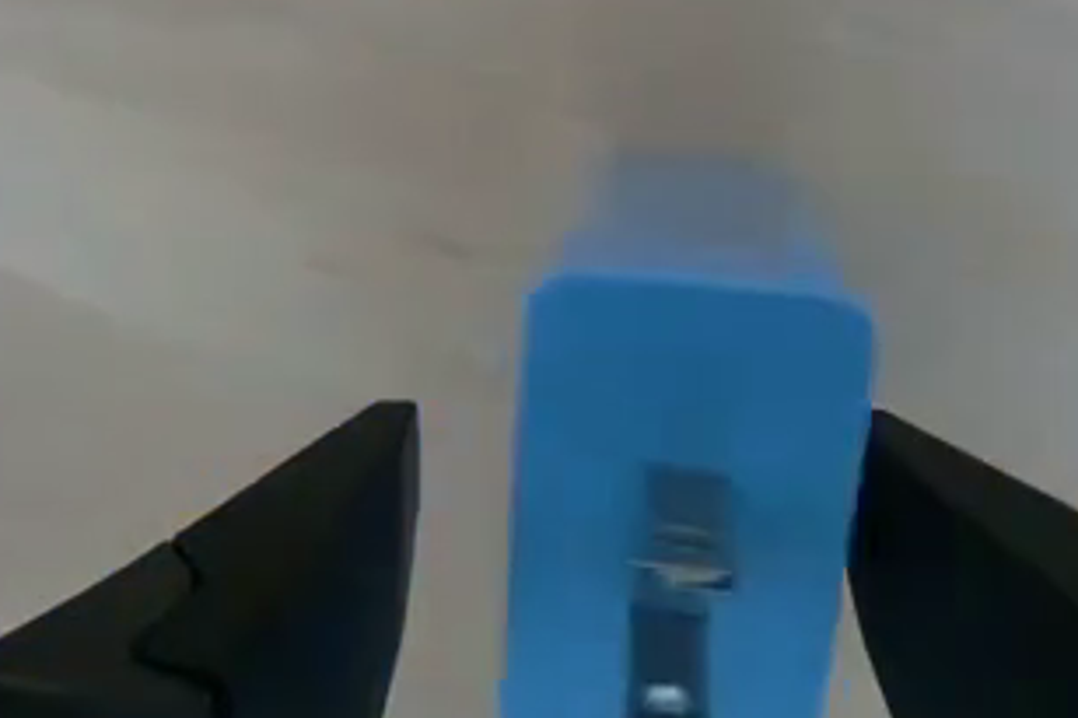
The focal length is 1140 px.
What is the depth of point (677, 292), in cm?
8.6
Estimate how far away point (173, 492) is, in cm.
15.6
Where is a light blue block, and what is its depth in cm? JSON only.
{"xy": [698, 330], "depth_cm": 8.6}
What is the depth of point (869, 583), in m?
0.096
